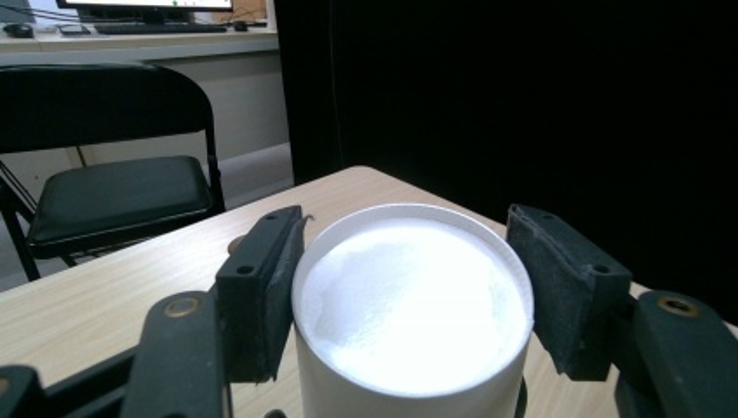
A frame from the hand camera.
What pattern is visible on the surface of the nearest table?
A light wood grain
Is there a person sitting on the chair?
No, the chair is unoccupied.
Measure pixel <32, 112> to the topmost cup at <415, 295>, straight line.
They're about 895 mm apart.
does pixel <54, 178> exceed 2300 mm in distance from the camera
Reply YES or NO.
NO
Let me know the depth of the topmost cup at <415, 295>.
Roughly 85 mm.
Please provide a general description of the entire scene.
A dark two-jawed gripper is positioned around a white, round, cup-like object above a light-coloured table. A black folding chair stands to the left, with a desk holding a monitor, a keyboard and a mouse behind it. A large black surface fills the background on the right.
